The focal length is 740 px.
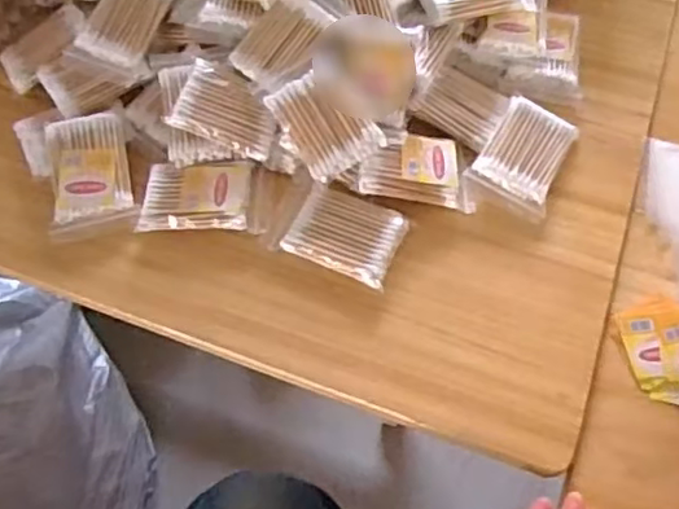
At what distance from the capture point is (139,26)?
578 mm

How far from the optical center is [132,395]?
102.8 cm

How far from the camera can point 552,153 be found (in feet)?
1.785

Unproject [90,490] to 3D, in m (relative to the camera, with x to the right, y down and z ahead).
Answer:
(-0.275, 0.258, 0.889)

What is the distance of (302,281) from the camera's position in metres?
0.532

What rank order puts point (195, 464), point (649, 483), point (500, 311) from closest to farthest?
point (649, 483)
point (500, 311)
point (195, 464)

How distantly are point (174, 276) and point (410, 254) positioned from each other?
168 millimetres

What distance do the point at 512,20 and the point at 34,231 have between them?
403 mm

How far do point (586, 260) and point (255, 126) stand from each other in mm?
259

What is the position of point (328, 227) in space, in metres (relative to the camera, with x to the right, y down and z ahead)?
(-0.007, -0.020, 0.530)

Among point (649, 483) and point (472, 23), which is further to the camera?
point (472, 23)

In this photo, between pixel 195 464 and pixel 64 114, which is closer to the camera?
pixel 64 114

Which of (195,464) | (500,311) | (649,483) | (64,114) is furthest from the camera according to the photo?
(195,464)

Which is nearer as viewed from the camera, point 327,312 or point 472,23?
point 327,312

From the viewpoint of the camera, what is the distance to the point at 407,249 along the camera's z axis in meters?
0.530

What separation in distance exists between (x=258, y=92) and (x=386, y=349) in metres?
0.208

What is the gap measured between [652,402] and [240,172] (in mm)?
328

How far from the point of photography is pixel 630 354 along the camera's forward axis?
497 mm

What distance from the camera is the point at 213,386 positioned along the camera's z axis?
1049mm

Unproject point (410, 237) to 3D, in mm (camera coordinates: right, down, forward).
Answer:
(51, -13, 533)

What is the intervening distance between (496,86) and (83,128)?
1.042 feet

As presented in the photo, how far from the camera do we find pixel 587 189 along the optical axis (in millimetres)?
550

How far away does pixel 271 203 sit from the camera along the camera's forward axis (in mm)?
553
